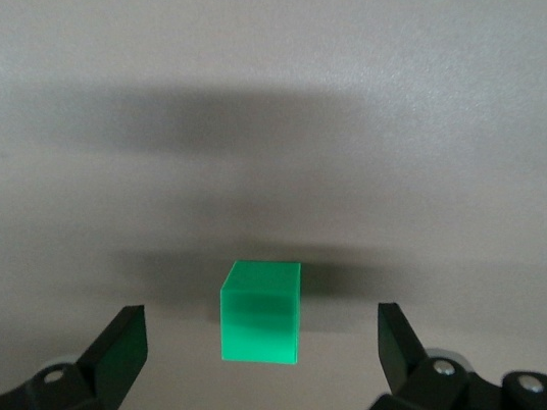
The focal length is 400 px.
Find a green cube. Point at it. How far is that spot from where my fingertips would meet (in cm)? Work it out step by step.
Where the fingertips would meet: at (262, 310), depth ≈ 16.4 cm
Green cube: at (259, 293), depth ≈ 17.7 cm
Forward = object depth - fingertip depth = 17.7 - 16.4 = 1.3 cm
Right of the fingertips ≈ -0.2 cm
Down from the fingertips ≈ -0.3 cm
Total distance = sqrt(forward^2 + right^2 + down^2) = sqrt(1.3^2 + (-0.2)^2 + (-0.3)^2) = 1.3 cm
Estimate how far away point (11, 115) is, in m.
0.207
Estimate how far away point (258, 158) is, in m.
0.201
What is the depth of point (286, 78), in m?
0.193
